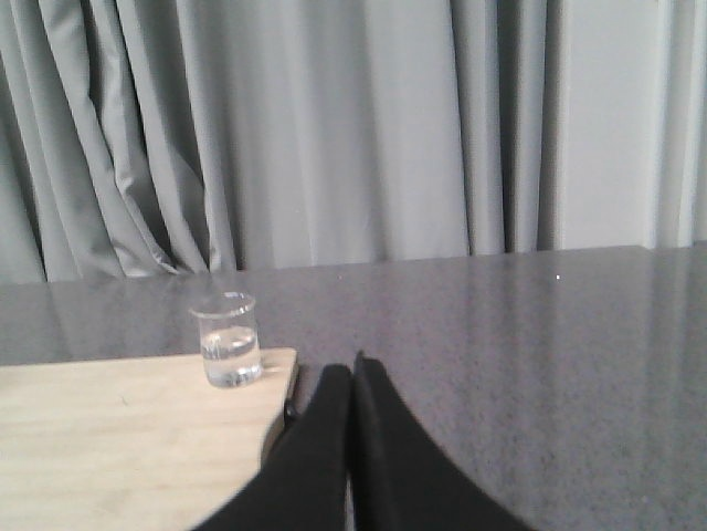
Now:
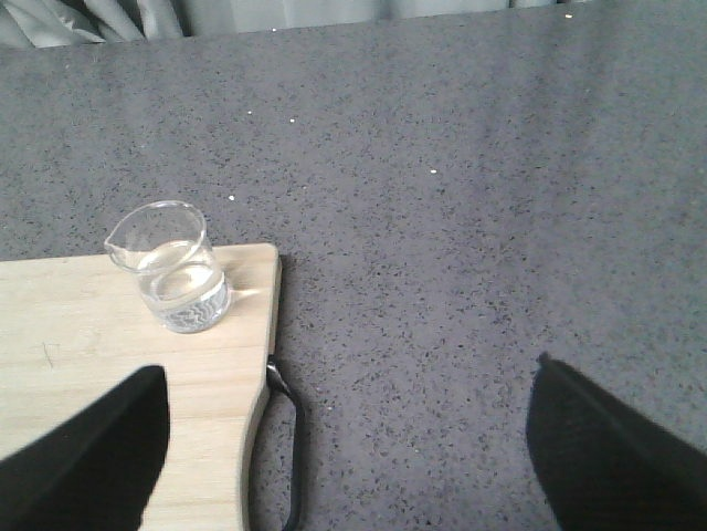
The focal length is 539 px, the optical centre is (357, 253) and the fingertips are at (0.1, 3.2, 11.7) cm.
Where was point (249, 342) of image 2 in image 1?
[272, 390]
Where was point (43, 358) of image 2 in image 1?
[121, 402]
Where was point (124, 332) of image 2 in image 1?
[181, 389]
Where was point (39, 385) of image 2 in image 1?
[115, 414]
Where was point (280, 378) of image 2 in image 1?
[293, 414]
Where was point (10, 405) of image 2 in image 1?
[93, 423]
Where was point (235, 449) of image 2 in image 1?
[258, 438]
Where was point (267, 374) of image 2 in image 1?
[285, 408]
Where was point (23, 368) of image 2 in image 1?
[105, 407]
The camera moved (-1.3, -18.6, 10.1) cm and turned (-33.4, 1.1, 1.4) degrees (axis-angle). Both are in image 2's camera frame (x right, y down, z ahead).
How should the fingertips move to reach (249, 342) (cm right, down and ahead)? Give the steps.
Match in image 1: (272, 390)
Lens distortion: small
Without the rotation = (272, 390) rotated by (33.4, -1.1, -1.4) degrees = (258, 68)
Parallax in y = 68 − 342 = -274 px
Pixels from centre = 68 − 253 = -185 px
Depth = (focal length × move down − pixels from centre × move ahead) ÷ parallax = (539 × (-18.6) − (-185) × 10.1) ÷ (-274) = (-10025.4 − (-1868.5)) ÷ (-274) = -8156.9 ÷ (-274) = 29.8 cm
Right of the camera = (x − centre x) × depth ÷ focal length = (249 − 357) × 29.8 ÷ 539 = -6.0 cm
Down from the camera = (y − centre y) × depth ÷ focal length = (342 − 253) × 29.8 ÷ 539 = 4.9 cm
From the fingertips = (right, down, depth) − fingertips = (-6.0, 4.9, 29.8) − (0.1, 3.2, 11.7) = (-6.1, 1.7, 18.1) cm
Between the fingers? no
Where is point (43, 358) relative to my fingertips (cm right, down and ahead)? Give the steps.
Match in image 1: (121, 402)
Lens distortion: small
Without the rotation = (121, 402) rotated by (33.4, -1.1, -1.4) degrees = (106, 85)
Parallax in y = 85 − 358 = -273 px
Pixels from centre = 85 − 253 = -168 px
Depth = (focal length × move down − pixels from centre × move ahead) ÷ parallax = (539 × (-18.6) − (-168) × 10.1) ÷ (-273) = (-10025.4 − (-1696.8)) ÷ (-273) = -8328.6 ÷ (-273) = 30.5 cm
Right of the camera ≈ -17.6 cm
Down from the camera ≈ 5.9 cm
From the fingertips = (right, down, depth) − fingertips = (-17.6, 5.9, 30.5) − (0.1, 3.2, 11.7) = (-17.7, 2.7, 18.8) cm
Between the fingers? no
